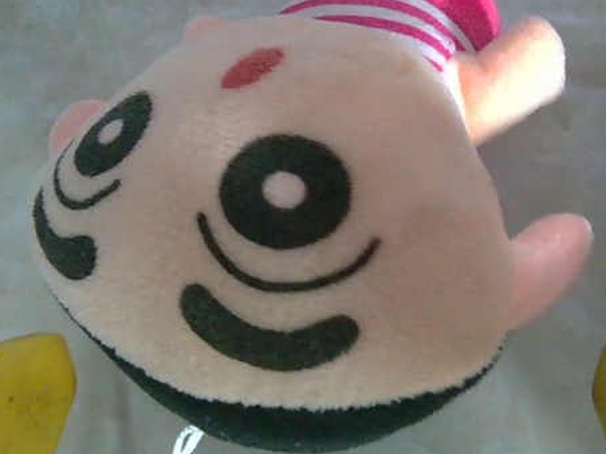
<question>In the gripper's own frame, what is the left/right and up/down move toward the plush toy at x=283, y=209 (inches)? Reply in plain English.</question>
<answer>To line the gripper up with the plush toy at x=283, y=209 in its own frame, it should move 0.3 in to the left and 1.0 in up.</answer>
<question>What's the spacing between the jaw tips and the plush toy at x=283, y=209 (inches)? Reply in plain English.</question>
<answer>The Euclidean distance from the gripper fingertips to the plush toy at x=283, y=209 is 1.2 in.</answer>
